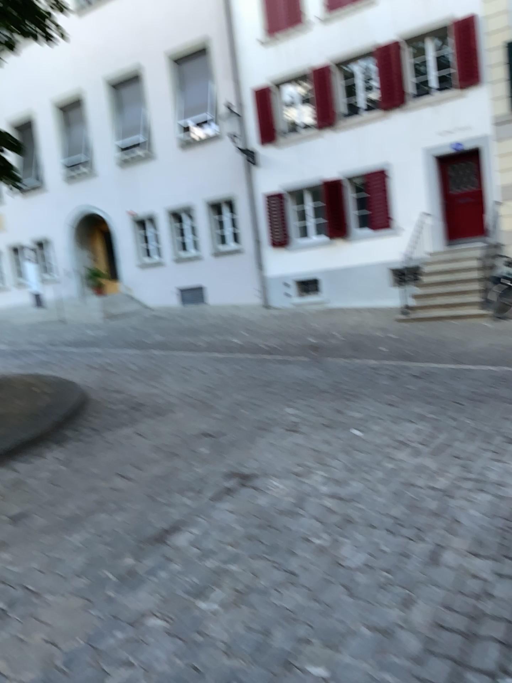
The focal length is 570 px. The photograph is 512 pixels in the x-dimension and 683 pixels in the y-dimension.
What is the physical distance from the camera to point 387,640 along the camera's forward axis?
6.50 ft

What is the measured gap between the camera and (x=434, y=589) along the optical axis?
2.27 metres

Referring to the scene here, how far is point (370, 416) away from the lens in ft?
16.3

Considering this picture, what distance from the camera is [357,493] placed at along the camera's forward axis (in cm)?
330

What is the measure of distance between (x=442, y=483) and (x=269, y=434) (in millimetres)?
1560

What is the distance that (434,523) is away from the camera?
2.87 metres

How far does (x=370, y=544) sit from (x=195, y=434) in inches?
89.3

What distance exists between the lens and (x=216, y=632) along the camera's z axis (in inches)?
82.1

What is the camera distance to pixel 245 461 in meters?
3.97

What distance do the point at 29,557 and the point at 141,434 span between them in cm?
201

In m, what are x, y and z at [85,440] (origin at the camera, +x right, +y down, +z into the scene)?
(-1.39, 0.87, 4.69)

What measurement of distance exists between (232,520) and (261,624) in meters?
0.93

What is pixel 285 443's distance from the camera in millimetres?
4355

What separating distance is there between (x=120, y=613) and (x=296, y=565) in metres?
0.77

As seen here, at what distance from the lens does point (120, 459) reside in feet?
13.7

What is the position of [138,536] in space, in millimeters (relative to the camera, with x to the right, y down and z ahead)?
(-588, 1023, 2895)

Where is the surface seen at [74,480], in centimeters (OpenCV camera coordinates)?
(-119, 96, 377)
